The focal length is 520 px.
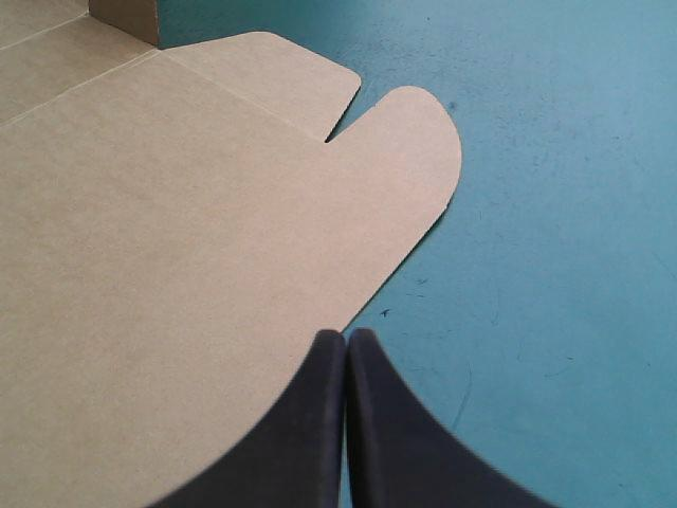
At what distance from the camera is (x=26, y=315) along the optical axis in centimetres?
27.5

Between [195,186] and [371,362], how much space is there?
27.2cm

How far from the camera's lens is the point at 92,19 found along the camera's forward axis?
47.1cm

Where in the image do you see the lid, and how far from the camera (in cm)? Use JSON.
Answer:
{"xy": [159, 233], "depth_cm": 31.8}

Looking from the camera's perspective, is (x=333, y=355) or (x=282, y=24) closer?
(x=333, y=355)

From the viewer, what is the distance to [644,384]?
0.928 ft

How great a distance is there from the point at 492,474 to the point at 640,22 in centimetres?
63.1

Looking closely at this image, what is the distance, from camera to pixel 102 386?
254 millimetres

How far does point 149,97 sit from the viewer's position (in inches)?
15.94

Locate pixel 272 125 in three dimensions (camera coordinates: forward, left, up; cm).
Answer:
(39.6, 4.9, 7.9)

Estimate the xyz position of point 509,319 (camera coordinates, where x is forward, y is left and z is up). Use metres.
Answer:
(0.302, -0.099, -0.052)

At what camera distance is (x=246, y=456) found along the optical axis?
71 millimetres

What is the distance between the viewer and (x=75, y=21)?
0.47 meters

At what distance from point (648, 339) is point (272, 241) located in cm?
22.6

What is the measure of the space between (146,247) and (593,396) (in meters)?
0.26

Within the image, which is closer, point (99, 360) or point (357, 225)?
point (99, 360)

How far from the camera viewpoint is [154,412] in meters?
0.25

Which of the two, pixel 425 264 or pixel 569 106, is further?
pixel 569 106
